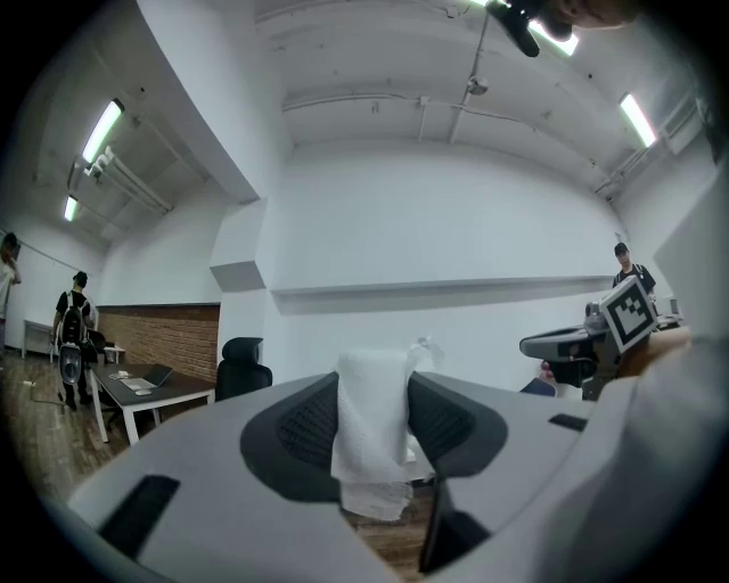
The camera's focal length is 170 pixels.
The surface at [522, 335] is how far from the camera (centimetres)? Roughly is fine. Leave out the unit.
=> 107
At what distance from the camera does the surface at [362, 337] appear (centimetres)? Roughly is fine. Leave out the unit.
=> 111
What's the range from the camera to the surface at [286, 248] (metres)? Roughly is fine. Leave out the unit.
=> 1.12
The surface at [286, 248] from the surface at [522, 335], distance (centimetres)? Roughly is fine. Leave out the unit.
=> 191
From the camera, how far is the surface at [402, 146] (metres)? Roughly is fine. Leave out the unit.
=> 1.41
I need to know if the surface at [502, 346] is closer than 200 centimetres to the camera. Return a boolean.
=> True
